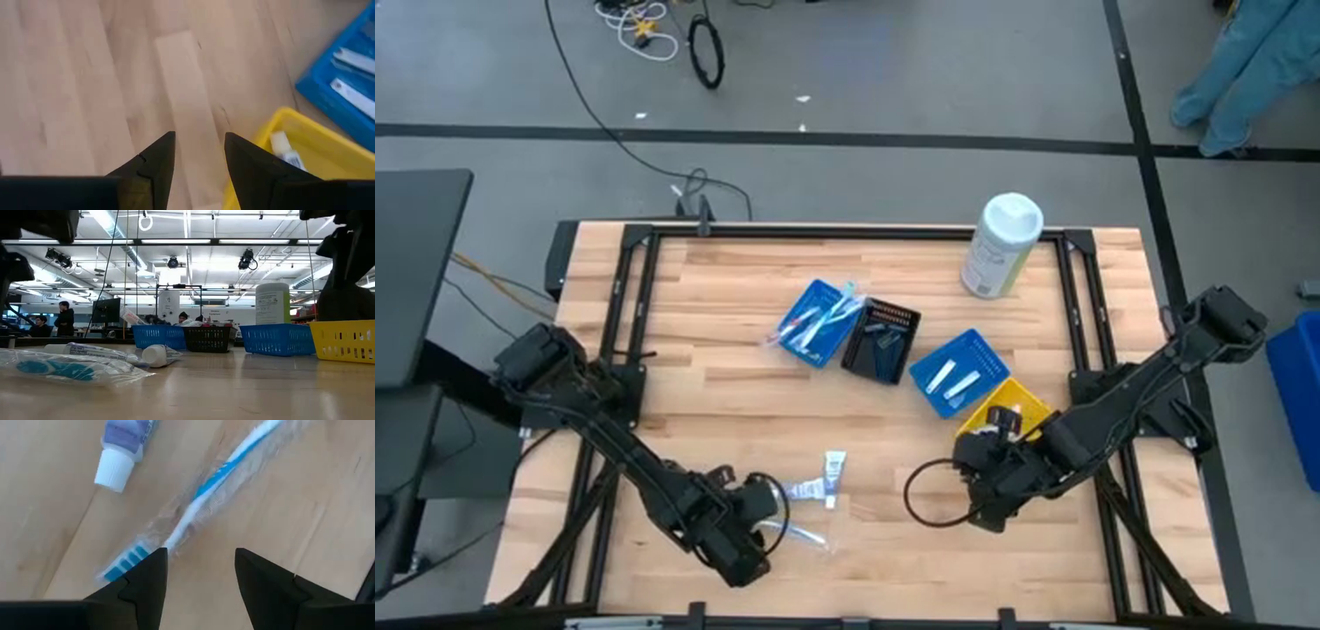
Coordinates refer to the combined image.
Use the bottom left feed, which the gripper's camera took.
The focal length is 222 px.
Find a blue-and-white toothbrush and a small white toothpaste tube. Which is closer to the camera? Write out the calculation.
Blue-and-white toothbrush: at (221, 471), depth ≈ 13.7 cm
Small white toothpaste tube: at (126, 438), depth ≈ 11.1 cm
Depths: 11.1 < 13.7
Answer: small white toothpaste tube
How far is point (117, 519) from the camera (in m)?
0.133
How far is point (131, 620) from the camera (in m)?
0.057
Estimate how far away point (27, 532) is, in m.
0.125
